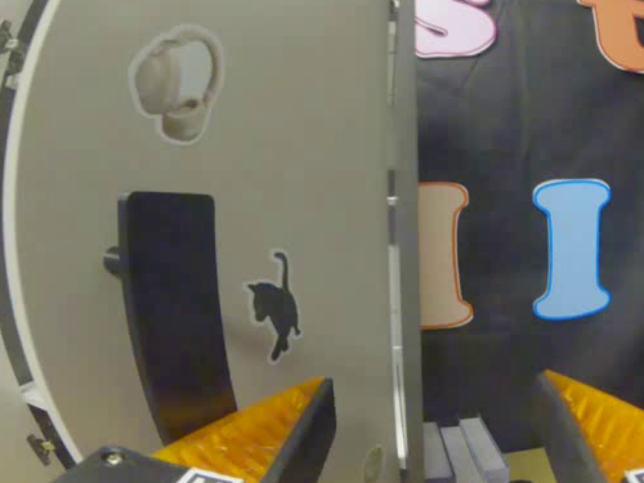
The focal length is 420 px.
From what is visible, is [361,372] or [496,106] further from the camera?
[496,106]

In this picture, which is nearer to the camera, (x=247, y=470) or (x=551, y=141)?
(x=247, y=470)

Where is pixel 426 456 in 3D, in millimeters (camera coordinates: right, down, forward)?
(117, 324, 466)

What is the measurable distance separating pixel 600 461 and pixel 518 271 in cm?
74.8

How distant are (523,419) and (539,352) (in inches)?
7.92

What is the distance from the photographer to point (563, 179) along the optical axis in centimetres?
70.5

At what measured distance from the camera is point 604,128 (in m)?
0.669

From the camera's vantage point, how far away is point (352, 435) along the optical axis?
275 millimetres

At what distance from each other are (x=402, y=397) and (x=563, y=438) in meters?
0.240

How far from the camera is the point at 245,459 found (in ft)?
0.315

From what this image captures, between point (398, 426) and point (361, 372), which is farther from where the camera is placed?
point (398, 426)

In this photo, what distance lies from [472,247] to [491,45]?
1.589 feet

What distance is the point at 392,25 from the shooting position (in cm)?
30.4

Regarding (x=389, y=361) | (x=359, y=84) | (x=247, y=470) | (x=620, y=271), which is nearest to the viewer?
(x=247, y=470)

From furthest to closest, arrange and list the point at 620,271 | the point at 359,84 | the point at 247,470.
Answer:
the point at 620,271
the point at 359,84
the point at 247,470

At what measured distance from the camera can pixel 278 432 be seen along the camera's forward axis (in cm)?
11.2

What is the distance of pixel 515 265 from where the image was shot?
74.8cm

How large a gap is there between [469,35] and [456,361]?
0.783 metres

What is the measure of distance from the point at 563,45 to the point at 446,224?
1.692 ft

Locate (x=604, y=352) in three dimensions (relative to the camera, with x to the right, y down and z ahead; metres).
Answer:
(0.594, 0.295, 0.719)

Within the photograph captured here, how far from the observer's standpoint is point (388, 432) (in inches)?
12.66

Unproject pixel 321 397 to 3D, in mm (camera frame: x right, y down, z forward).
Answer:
(-3, 62, 138)

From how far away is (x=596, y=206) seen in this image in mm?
691
